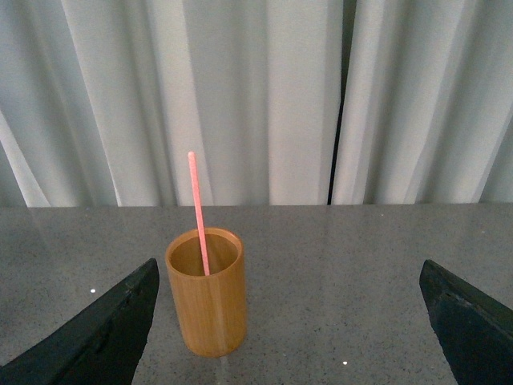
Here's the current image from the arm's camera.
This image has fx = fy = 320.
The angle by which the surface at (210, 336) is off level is 87°.
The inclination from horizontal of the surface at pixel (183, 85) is 87°.
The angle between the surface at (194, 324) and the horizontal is 89°.
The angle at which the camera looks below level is 30°.
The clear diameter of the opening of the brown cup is 7.6 cm.
